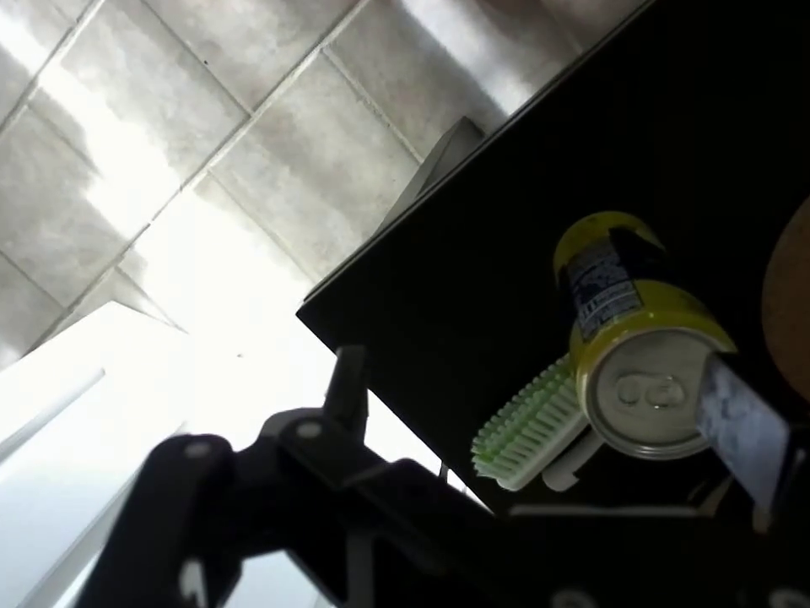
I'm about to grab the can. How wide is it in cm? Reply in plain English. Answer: Measured across, the can comes to 5.2 centimetres.
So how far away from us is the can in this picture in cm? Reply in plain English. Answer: Seen from the camera, the can lies at a depth of 21.1 centimetres.
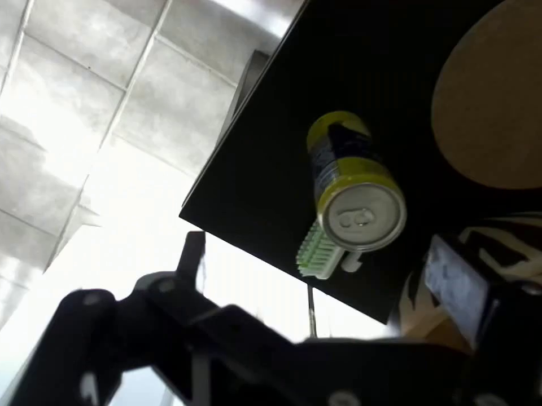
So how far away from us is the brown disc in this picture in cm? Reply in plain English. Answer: Seen from the camera, the brown disc lies at a depth of 35.0 centimetres.
